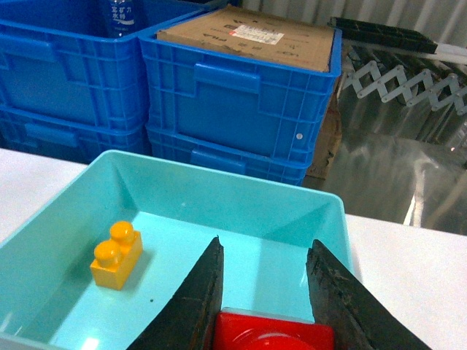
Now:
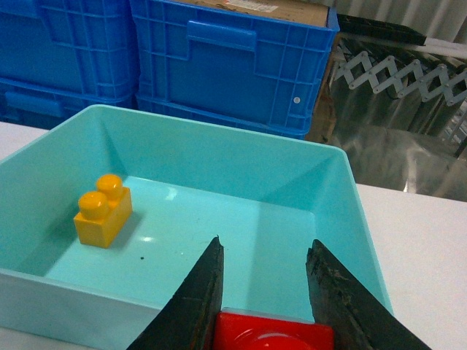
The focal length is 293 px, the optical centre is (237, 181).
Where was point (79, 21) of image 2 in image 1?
[94, 63]
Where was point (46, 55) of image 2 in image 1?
[63, 92]
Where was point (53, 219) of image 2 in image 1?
[72, 262]
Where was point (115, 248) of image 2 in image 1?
[127, 289]
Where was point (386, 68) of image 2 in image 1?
[395, 77]
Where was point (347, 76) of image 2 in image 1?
[356, 85]
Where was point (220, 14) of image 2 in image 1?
[225, 59]
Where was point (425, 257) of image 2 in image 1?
[418, 296]
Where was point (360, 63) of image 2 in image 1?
[368, 73]
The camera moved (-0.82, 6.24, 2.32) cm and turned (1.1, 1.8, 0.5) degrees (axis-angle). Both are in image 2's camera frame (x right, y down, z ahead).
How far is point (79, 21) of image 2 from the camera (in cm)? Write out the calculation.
Match in image 1: (94, 63)
Lens distortion: small
Without the rotation = (94, 63) rotated by (-1.1, -1.8, -0.5) degrees = (83, 69)
Disparity in y = 69 - 21 = 48 px
Pixels from centre = 69 - 181 = -112 px
Depth = (focal length · move down - pixels from centre · move ahead) / disparity = (293 · 6.24 - (-112) · 2.32) / 48 = (1828.32 - (-259.84)) / 48 = 2088.16 / 48 = 43.5 cm
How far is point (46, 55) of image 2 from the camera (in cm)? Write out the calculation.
Match in image 1: (63, 92)
Lens distortion: small
Without the rotation = (63, 92) rotated by (-1.1, -1.8, -0.5) degrees = (51, 98)
Disparity in y = 98 - 55 = 43 px
Pixels from centre = 98 - 181 = -83 px
Depth = (focal length · move down - pixels from centre · move ahead) / disparity = (293 · 6.24 - (-83) · 2.32) / 43 = (1828.32 - (-192.56)) / 43 = 2020.88 / 43 = 47.0 cm
